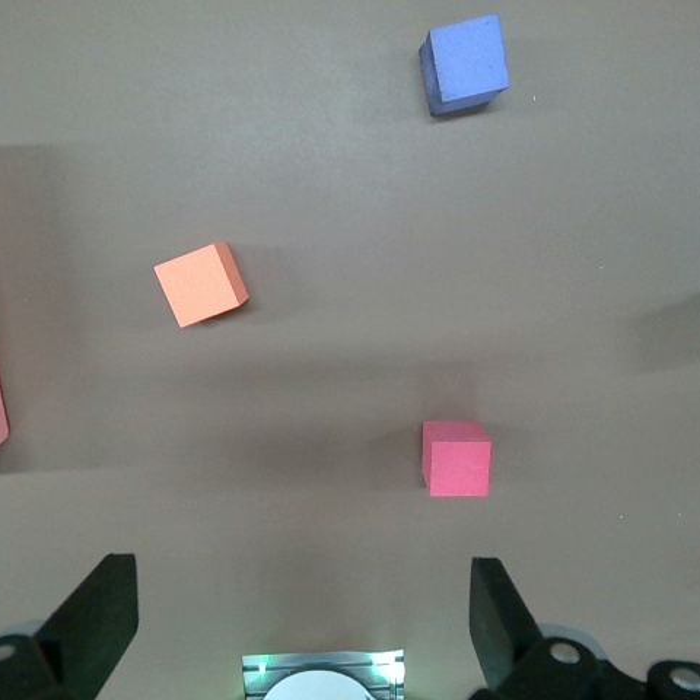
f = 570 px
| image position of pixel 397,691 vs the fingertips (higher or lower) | lower |
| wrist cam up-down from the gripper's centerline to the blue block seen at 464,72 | up by 27.4 centimeters |
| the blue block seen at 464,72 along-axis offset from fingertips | 33.5 centimeters |
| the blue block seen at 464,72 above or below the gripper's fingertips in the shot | above |
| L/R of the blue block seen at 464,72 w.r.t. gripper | right |
